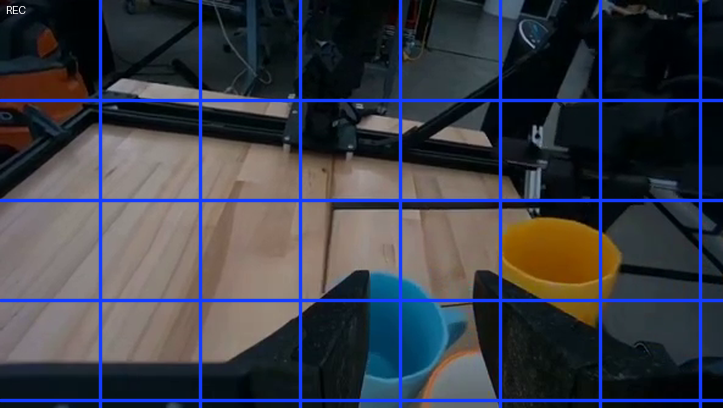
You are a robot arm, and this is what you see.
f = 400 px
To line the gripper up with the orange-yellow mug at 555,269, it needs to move 0.130m to the right.
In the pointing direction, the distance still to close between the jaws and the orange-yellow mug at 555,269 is 0.213m.
